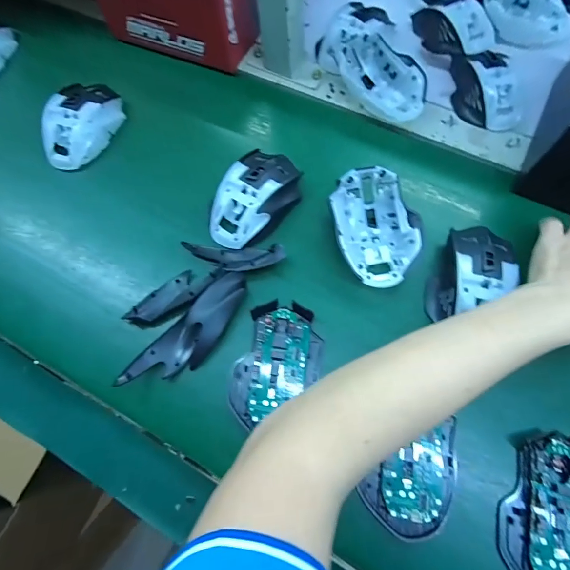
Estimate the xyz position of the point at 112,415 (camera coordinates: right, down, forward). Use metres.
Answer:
(-0.150, 0.114, 0.310)

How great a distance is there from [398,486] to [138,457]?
21.3 cm

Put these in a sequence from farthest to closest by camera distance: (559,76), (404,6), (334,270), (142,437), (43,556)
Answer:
(43,556) → (404,6) → (559,76) → (334,270) → (142,437)

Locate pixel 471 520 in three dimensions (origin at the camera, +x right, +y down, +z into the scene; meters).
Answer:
(0.142, 0.180, 0.271)

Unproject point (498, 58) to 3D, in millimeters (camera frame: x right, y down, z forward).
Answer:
(237, -251, 394)

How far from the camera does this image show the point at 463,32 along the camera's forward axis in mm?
400

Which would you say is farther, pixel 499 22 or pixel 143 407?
pixel 499 22

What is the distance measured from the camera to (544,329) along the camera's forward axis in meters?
0.220

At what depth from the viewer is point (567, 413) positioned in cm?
29.1

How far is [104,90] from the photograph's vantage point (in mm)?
415

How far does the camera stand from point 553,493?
26.7 centimetres

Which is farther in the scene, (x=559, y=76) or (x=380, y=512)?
(x=559, y=76)

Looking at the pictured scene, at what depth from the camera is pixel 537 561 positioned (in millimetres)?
255

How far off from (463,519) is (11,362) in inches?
16.02

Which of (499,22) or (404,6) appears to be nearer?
(499,22)

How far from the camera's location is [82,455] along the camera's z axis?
11.54 inches

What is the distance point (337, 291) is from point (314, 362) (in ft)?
0.247

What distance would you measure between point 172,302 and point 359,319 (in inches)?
7.09

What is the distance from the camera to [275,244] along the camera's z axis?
344 millimetres

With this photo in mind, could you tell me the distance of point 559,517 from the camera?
0.861ft

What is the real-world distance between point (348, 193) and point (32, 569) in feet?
2.199

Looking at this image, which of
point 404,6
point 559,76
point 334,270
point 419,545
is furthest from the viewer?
point 404,6

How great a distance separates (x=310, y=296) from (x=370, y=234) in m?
0.084
